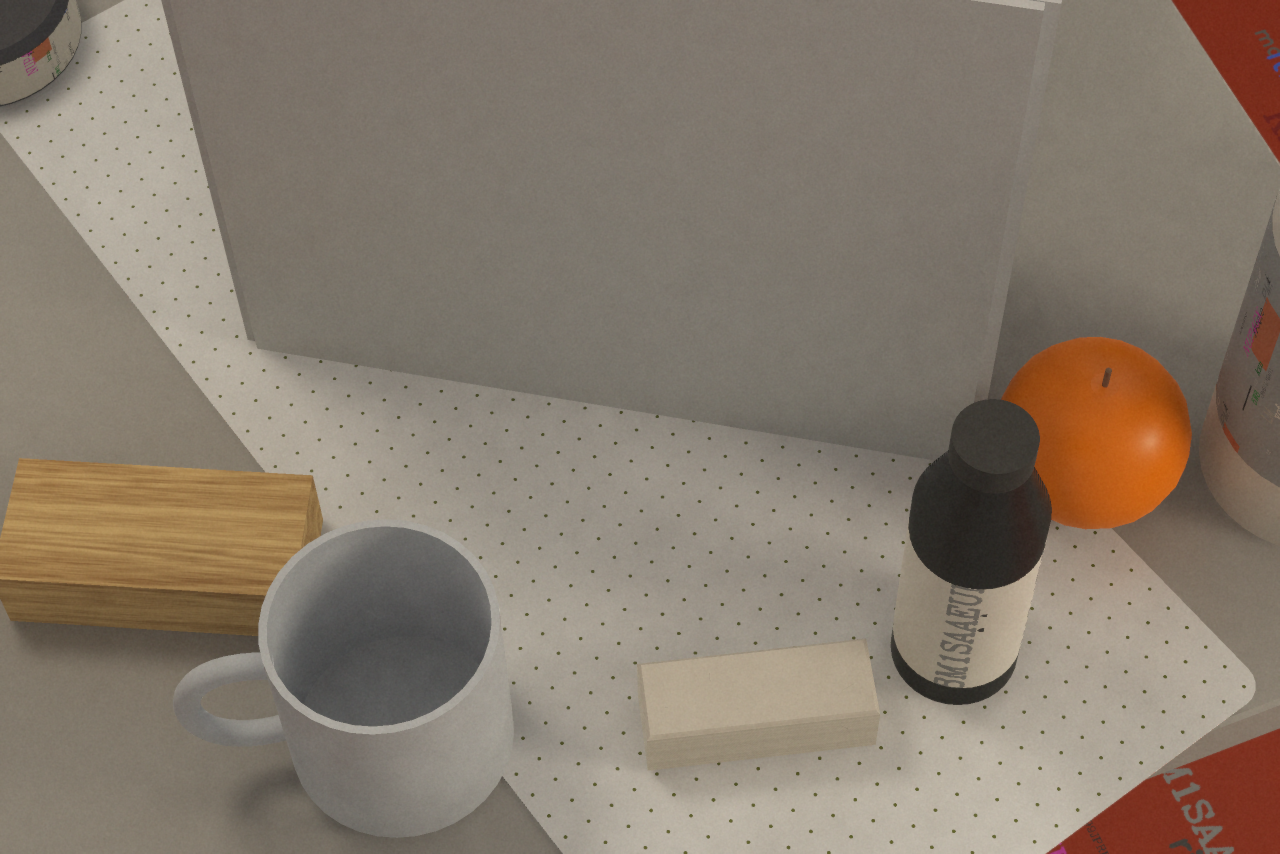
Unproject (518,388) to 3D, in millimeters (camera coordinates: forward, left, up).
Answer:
(1076, 51, 16)

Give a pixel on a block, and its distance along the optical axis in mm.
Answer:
[150, 544], 1002 mm

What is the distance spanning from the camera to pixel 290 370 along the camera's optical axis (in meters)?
1.086

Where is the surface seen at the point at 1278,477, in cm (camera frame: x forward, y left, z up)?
(100.0, -24.7, -2.0)

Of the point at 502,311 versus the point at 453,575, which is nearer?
the point at 453,575

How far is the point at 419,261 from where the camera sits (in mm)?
1012

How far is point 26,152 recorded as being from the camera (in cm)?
114.9

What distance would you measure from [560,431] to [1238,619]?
28.3cm

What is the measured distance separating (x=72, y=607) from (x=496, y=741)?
0.598 ft

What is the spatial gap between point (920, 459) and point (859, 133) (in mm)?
207

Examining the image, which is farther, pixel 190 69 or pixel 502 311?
pixel 502 311

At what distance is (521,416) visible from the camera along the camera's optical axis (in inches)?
42.21

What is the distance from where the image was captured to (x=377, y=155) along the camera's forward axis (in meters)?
0.958

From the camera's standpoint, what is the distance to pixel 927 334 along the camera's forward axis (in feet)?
3.227

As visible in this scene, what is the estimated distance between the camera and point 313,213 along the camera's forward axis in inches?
39.31

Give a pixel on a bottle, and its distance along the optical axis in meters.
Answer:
[972, 557], 0.905 meters

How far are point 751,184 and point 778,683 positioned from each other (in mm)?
189

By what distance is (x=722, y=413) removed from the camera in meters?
1.061

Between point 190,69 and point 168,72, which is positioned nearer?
point 190,69
